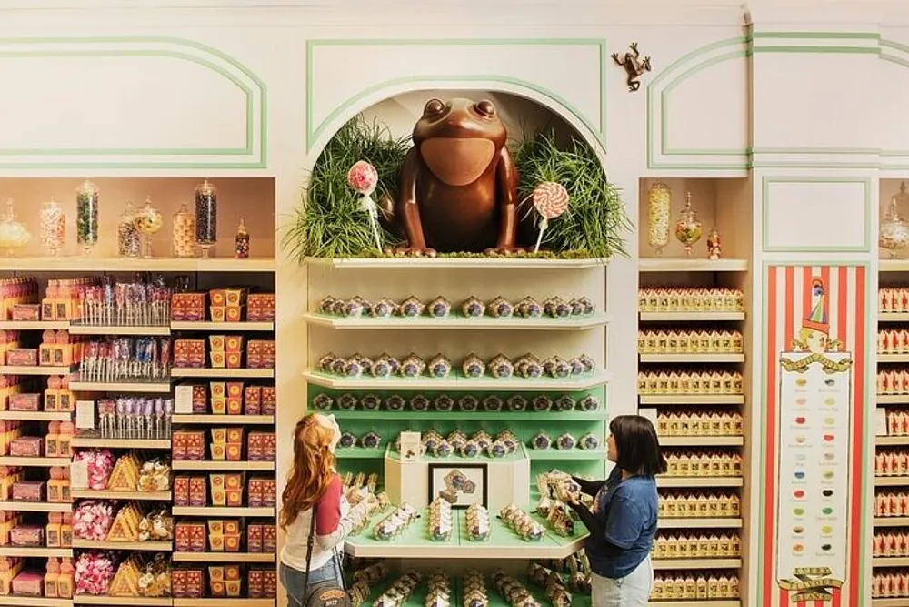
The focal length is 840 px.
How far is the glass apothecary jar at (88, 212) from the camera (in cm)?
408.6
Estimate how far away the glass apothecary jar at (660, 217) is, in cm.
408.2
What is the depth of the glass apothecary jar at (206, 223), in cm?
405.9
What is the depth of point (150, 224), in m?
4.152
